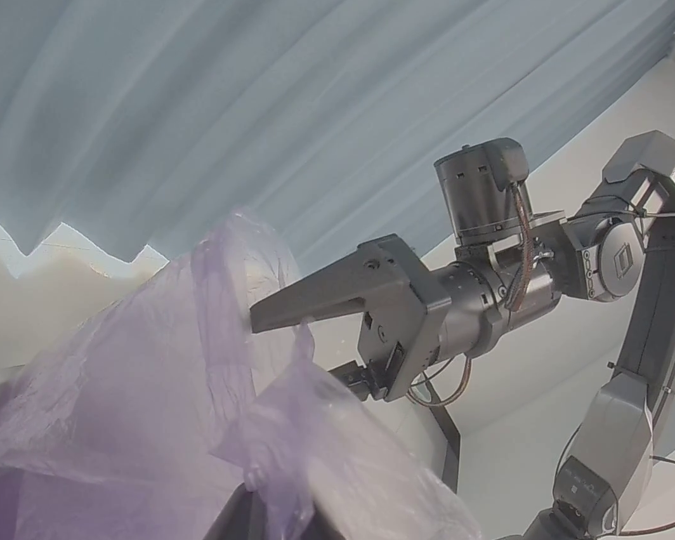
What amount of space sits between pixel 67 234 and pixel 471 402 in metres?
2.078

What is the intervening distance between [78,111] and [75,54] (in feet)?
0.259

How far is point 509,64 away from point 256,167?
2.538ft

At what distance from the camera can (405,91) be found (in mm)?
758

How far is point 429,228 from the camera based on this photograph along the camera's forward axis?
1.544m

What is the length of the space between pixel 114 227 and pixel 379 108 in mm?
651

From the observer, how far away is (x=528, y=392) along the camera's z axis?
1717 millimetres

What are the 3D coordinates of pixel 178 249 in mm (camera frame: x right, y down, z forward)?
(-380, -56, 736)

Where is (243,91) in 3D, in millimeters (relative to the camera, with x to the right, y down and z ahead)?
(-141, -295, 491)

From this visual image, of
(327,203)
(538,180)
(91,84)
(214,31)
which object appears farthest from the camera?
(538,180)

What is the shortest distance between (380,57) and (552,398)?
183.2cm

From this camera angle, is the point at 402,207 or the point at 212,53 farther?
the point at 402,207

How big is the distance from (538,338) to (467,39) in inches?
63.27

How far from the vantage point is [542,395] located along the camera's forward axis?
1.682 meters

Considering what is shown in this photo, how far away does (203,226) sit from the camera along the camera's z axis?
2.377 ft

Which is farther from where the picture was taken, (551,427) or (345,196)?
(551,427)

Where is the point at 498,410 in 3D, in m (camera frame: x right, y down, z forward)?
(0.969, 0.780, 1.771)

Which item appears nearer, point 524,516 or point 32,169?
point 32,169

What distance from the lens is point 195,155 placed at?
1.723 feet

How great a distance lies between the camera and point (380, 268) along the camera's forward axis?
0.506ft

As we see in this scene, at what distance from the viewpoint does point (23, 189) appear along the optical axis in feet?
1.182

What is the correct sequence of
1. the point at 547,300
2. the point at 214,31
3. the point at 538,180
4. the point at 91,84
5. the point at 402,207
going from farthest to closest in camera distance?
the point at 538,180, the point at 402,207, the point at 214,31, the point at 91,84, the point at 547,300

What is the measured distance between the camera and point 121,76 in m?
0.329
